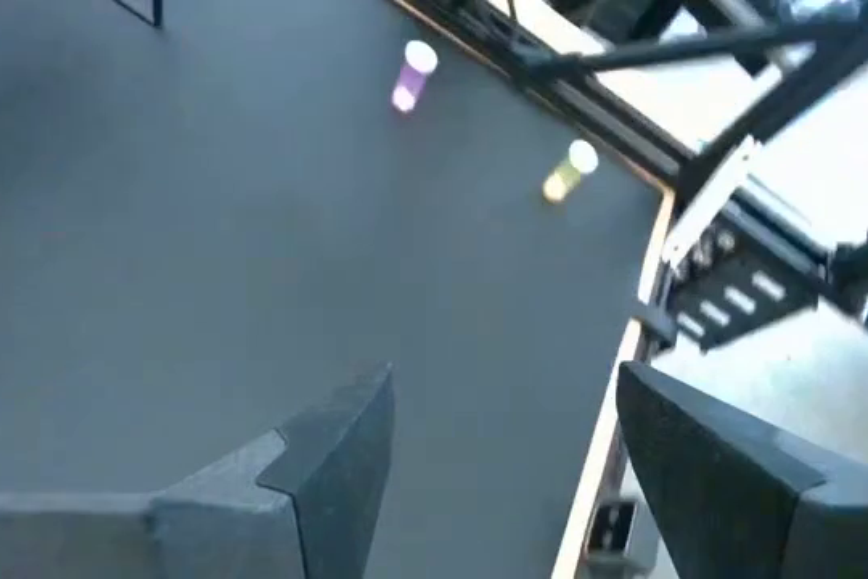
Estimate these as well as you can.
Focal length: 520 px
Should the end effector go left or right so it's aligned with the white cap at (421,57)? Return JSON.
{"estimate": "left"}
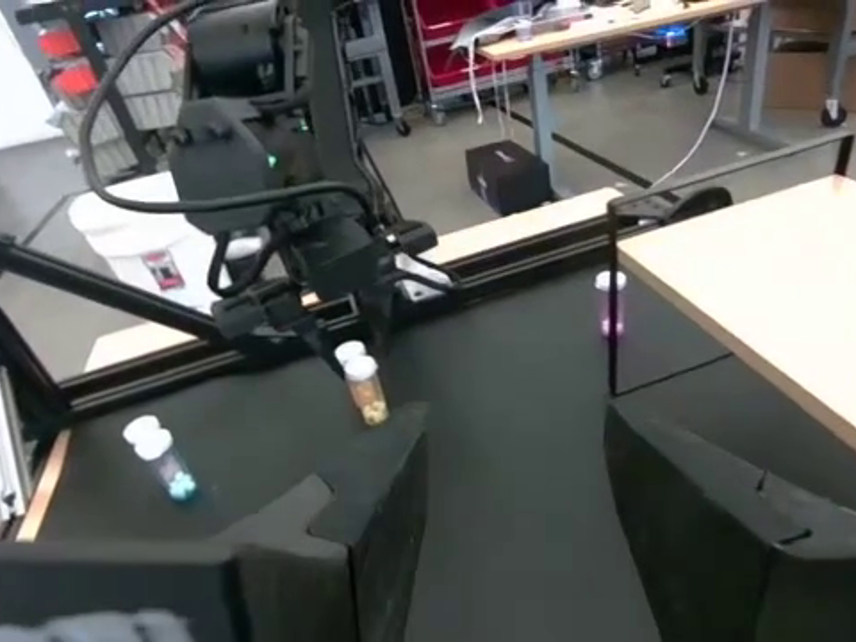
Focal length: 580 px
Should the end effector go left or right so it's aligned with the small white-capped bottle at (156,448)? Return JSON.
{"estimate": "left"}
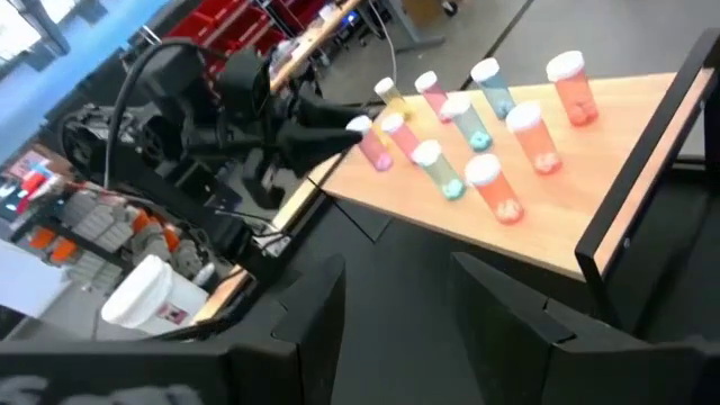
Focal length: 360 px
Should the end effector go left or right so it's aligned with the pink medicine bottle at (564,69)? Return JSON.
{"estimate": "right"}
